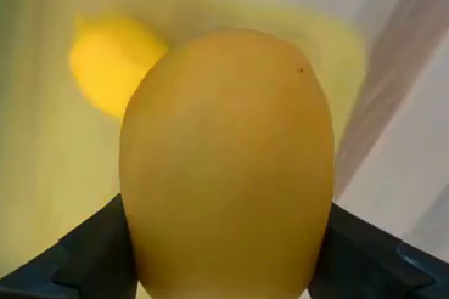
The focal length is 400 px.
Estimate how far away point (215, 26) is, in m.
0.214
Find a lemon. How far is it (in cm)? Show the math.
Position in the image: (113, 62)
Endpoints: (83, 94), (133, 19)
Size in pixels = √((133 - 83)² + (94 - 19)²) = 90 px
Actual size ≈ 4.6 cm
Depth = focal length × actual size / size in pixels = 400 × 4.6 / 90 = 20.4 cm
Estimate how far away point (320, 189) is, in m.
0.081
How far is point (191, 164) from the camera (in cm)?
7.7
